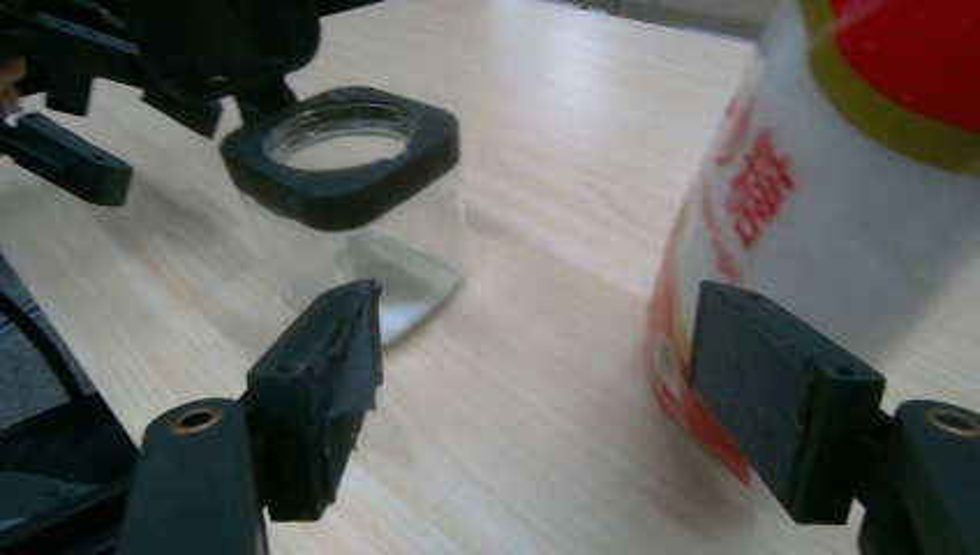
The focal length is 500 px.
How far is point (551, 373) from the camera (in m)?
0.21
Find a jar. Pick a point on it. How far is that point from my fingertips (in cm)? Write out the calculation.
Where the fingertips would meet: pixel (528, 306), depth ≈ 11.2 cm
Jar: pixel (354, 213), depth ≈ 16.6 cm
Forward = object depth - fingertip depth = 16.6 - 11.2 = 5.4 cm
Right of the fingertips ≈ -5.3 cm
Down from the fingertips ≈ -2.7 cm
Distance = √(forward² + right² + down²) = √(5.4² + (-5.3)² + (-2.7)²) = 8.0 cm
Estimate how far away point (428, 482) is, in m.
0.18
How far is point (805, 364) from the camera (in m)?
0.07
